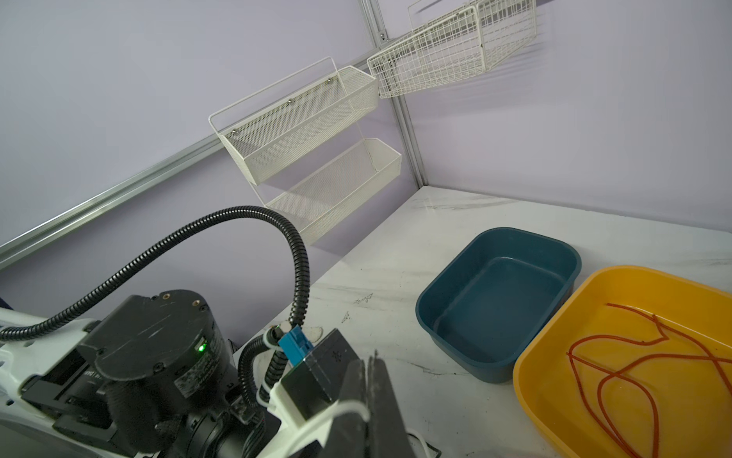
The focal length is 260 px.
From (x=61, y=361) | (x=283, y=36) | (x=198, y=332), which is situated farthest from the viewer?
(x=283, y=36)

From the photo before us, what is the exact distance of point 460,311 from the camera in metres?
0.47

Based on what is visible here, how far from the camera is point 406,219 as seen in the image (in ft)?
2.52

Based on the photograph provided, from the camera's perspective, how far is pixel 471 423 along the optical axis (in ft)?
1.14

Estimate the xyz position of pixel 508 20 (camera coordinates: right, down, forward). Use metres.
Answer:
(0.254, -0.348, 0.462)

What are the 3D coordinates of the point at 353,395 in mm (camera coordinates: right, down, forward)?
(-3, 44, 76)

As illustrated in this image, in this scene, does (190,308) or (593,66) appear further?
(593,66)

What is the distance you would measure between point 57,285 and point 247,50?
1.789 feet

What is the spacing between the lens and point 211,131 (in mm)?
542

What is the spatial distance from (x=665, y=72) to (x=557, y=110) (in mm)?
141

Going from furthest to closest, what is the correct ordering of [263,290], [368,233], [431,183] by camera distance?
[431,183]
[368,233]
[263,290]

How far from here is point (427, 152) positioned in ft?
2.71

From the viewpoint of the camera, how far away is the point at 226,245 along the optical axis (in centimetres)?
60.9

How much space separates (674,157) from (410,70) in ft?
1.70

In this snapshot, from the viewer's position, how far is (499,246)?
0.51 meters

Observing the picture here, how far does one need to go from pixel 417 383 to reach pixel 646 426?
0.25 metres

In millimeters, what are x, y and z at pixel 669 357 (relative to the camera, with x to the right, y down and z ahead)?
(357, 142, 315)

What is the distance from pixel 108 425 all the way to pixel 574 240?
2.141 feet

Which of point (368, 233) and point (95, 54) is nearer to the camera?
point (95, 54)

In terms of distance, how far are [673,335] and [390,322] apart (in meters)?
0.38

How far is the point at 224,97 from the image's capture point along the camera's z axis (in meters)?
0.54

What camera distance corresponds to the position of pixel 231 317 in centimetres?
65.6

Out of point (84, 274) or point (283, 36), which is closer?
point (84, 274)
